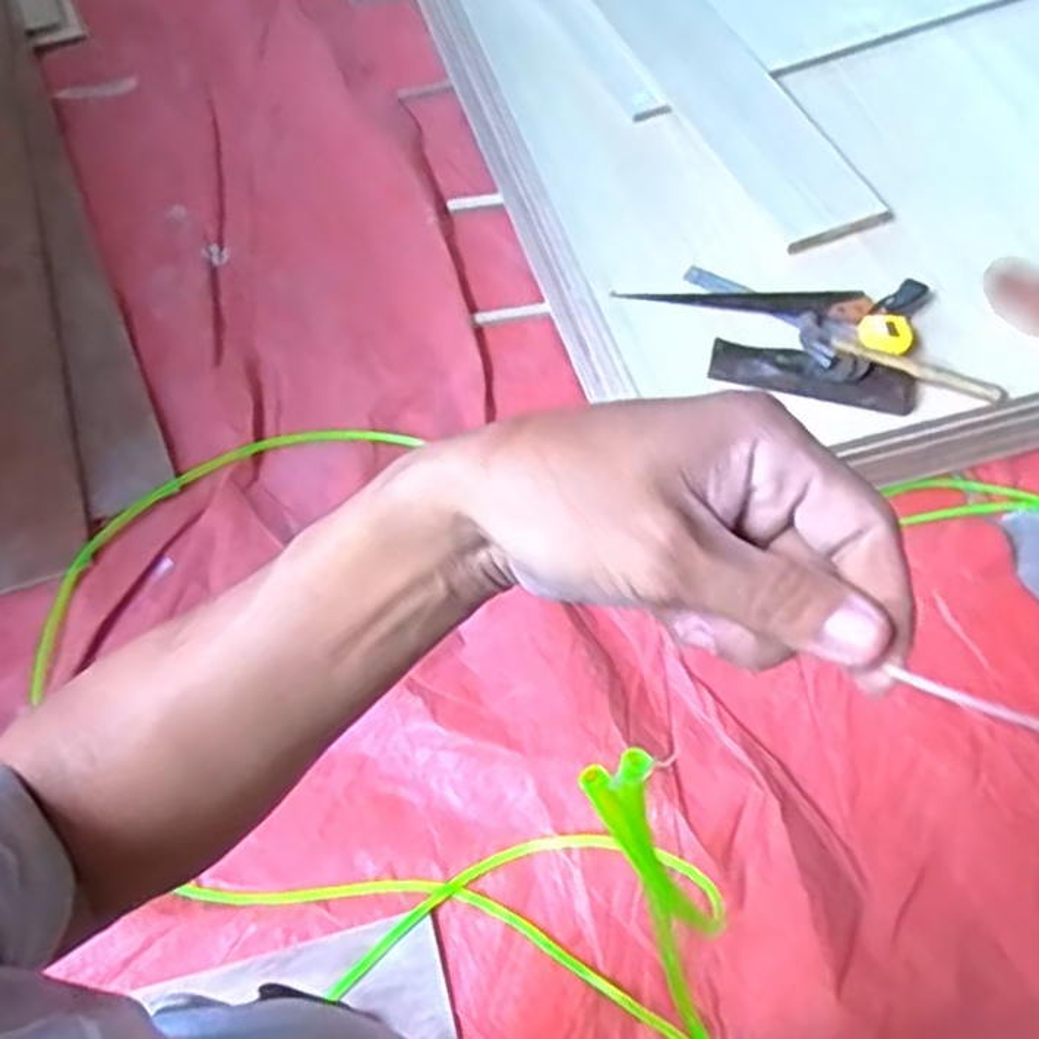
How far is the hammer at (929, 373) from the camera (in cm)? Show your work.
Opposite edges: (799, 338), (1005, 390)
True span across the line of sight ≈ 32.4 cm
Span in the image = √((1005 − 799)² + (390 − 338)²) = 212 px
Focal length ≈ 980 px
Distance = focal length × true span / span in the image = 980 × 32.4 / 212 = 149.8 cm
